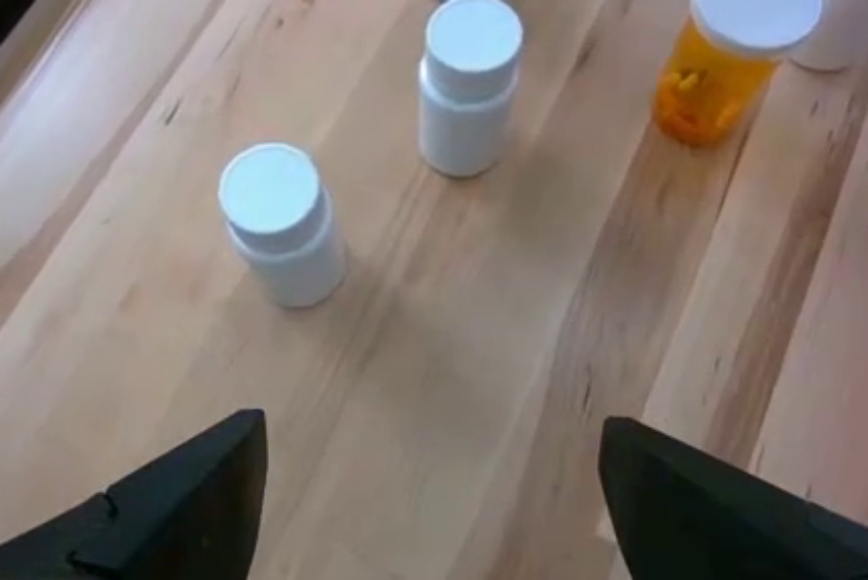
How far apart are the jaw tips and the white bottle at pixel 468,74?
A) 4 cm
B) 17 cm
C) 8 cm
B

which closer to fingertip, the pill bottle at pixel 757,1 or the white cap at pixel 472,31
A) the white cap
B) the pill bottle
A

